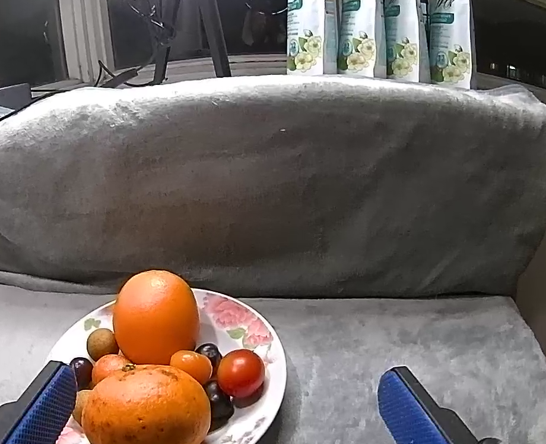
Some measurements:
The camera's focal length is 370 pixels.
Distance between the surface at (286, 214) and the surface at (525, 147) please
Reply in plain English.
Straight line: 8.9 in.
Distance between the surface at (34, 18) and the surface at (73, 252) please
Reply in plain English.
Straight line: 34.4 in.
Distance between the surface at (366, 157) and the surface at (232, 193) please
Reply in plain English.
Straight line: 4.4 in.
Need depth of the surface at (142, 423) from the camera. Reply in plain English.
Depth: 5.9 in.
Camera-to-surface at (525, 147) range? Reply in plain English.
The camera is 10.3 in from the surface at (525, 147).
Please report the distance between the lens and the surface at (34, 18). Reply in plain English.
29.5 in or so.
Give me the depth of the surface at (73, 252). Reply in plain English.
12.9 in.
